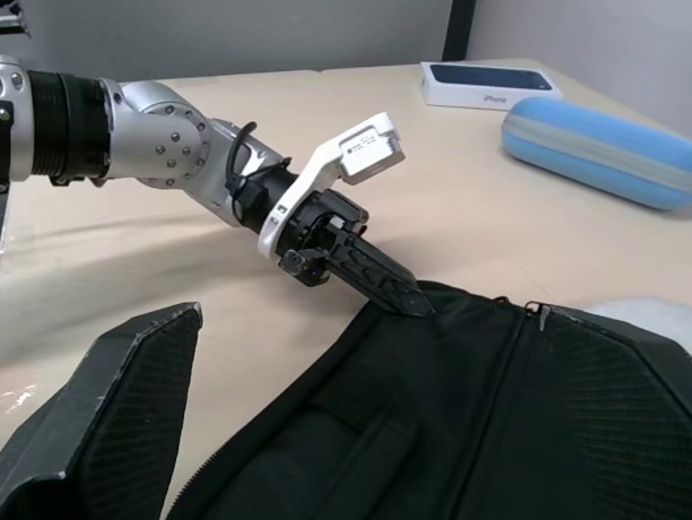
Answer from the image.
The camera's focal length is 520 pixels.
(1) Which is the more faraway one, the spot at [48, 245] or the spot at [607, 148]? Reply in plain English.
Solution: Looks like the spot at [607, 148].
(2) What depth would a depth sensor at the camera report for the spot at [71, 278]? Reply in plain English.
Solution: Estimated at 344 mm.
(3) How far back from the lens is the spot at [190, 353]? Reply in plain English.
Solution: 98 mm or so.
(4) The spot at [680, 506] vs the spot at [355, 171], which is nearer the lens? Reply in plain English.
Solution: The spot at [680, 506] is the nearer one.
